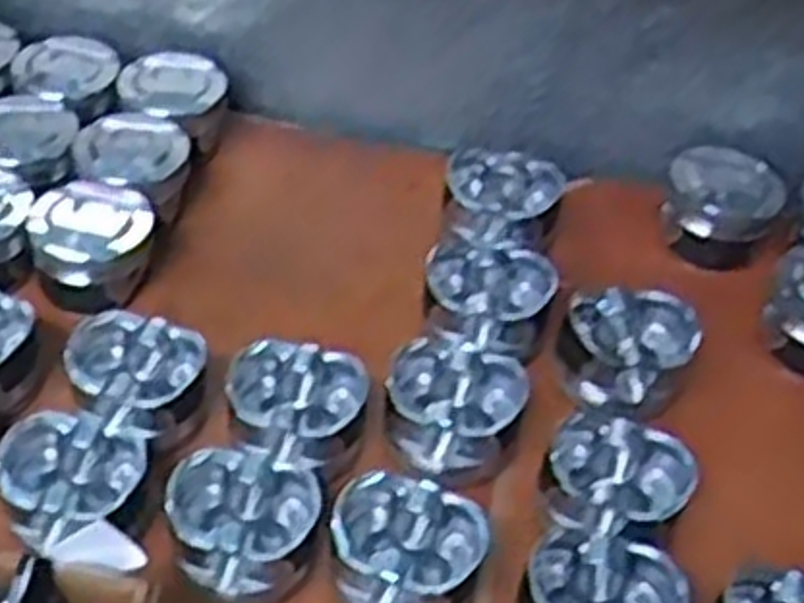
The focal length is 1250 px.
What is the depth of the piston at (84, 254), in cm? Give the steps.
Edge pixels: (91, 181), (91, 313)
Real span ≈ 9.2 cm
Span in pixels = 313 − 181 = 132 px
Distance from the camera = focal length × real span / span in pixels = 1250 × 9.2 / 132 = 87.1 cm
